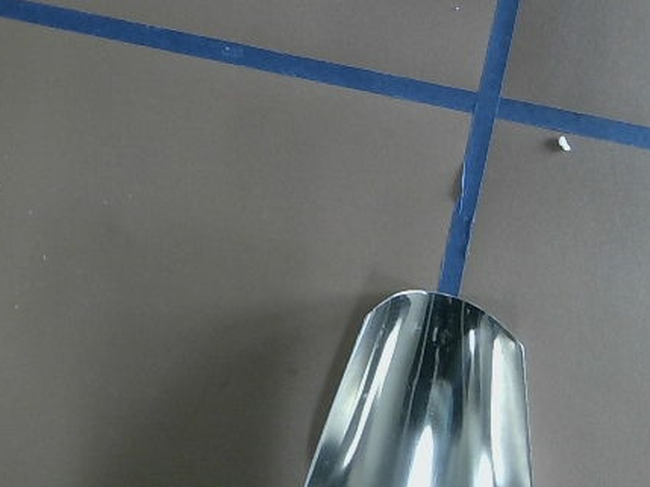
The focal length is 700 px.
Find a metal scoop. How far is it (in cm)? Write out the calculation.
Pixel: (414, 448)
Opposite edges: (326, 424), (526, 424)
Size in the image = 526 - 326 = 200 px
Real size: about 8.7 cm
Distance = focal length * real size / size in the image = 700 * 8.7 / 200 = 30.4 cm
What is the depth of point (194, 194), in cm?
32.3
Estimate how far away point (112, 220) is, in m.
0.32
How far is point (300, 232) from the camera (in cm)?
32.3
